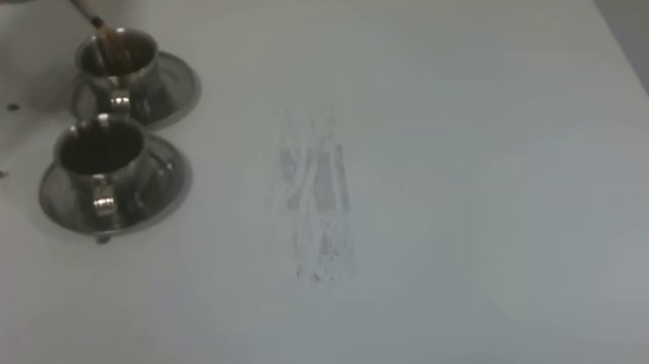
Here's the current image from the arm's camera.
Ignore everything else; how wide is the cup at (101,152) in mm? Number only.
49

